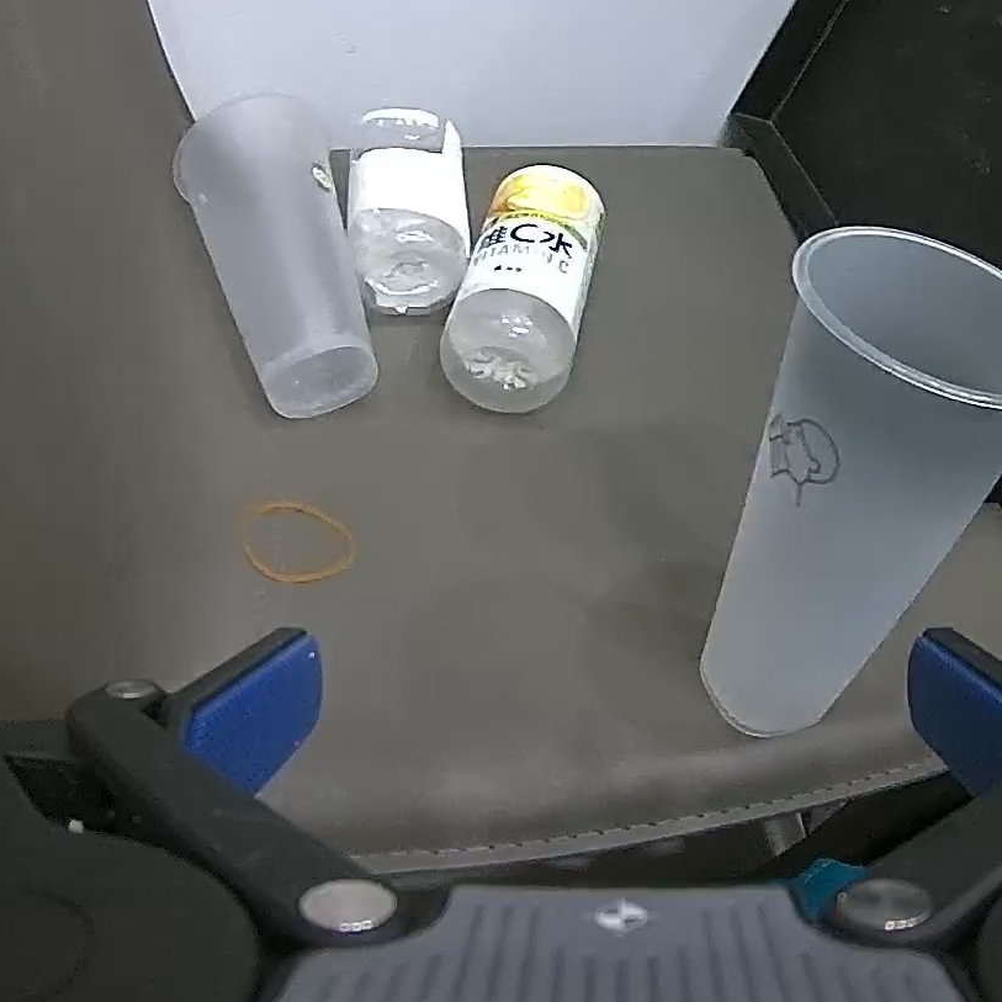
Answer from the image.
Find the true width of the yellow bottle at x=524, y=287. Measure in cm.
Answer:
Close to 5.7 cm.
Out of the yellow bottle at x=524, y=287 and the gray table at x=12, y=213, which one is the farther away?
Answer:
The yellow bottle is deeper.
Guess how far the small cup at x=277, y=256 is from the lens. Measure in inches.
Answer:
Its depth is about 15.3 in.
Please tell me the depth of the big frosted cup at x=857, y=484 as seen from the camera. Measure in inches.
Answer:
Depth: 9.7 in.
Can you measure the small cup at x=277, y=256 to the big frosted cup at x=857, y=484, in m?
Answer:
They're about 0.274 m apart.
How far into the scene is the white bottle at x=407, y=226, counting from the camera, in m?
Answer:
Depth: 0.423 m.
